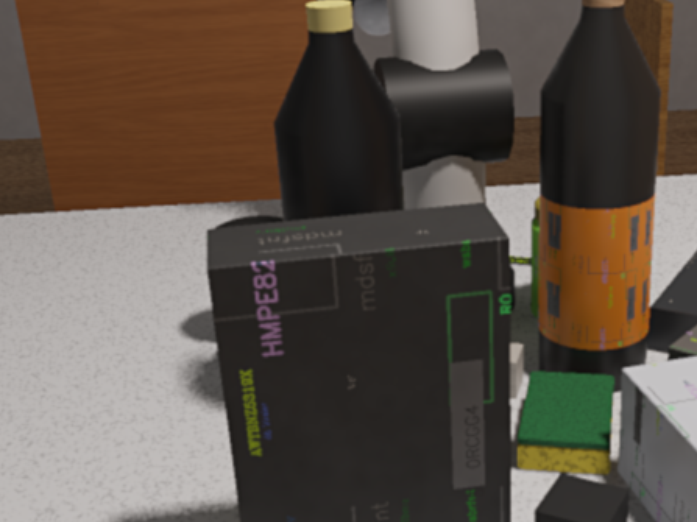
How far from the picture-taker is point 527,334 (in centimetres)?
94.8

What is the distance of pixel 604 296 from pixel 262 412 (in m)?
0.321

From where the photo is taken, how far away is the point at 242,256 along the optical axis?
582 mm

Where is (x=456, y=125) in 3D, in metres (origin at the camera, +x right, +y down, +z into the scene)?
(0.090, -0.113, 0.900)

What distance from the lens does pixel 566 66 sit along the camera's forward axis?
77.2 cm

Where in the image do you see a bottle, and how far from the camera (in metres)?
(597, 193), 0.779 metres

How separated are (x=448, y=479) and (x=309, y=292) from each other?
149 mm

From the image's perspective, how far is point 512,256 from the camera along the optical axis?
3.598 ft

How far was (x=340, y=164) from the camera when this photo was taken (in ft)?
2.389

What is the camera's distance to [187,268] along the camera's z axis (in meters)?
1.143

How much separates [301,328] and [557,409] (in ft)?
0.870

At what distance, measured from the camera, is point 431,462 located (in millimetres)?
631

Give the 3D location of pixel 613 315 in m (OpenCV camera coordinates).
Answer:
(0.202, 0.042, 0.815)

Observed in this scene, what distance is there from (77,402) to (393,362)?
1.253 ft

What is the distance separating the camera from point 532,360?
2.958 ft
